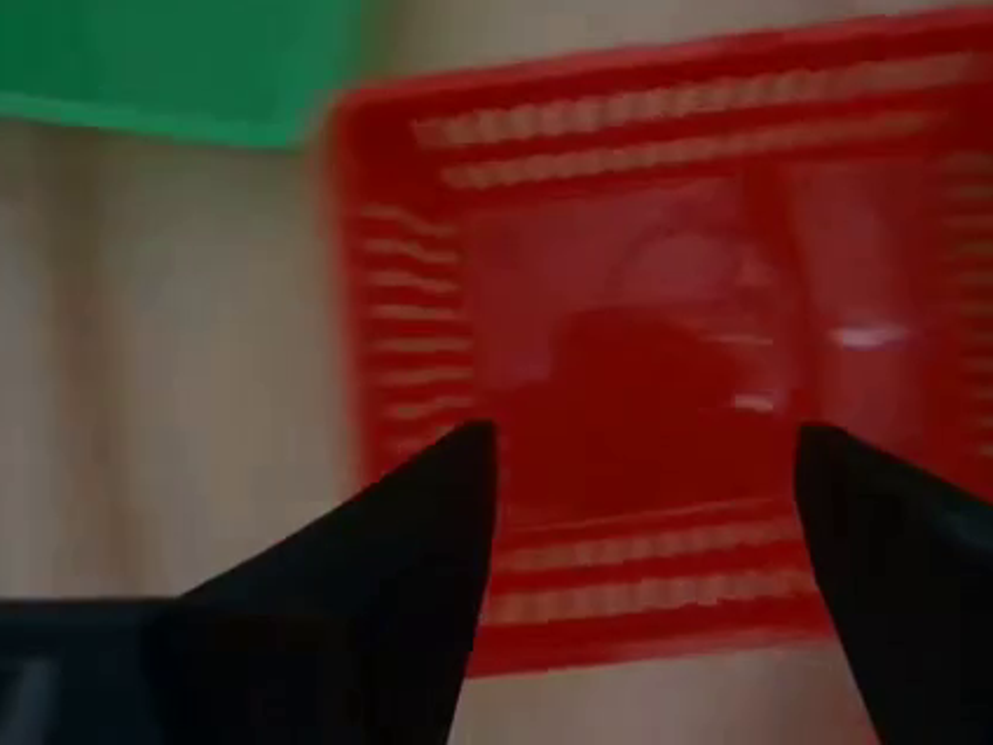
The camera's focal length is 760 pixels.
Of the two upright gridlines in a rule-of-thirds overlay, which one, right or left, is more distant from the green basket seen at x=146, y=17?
right
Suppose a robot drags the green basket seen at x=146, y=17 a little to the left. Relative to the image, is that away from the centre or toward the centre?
away from the centre
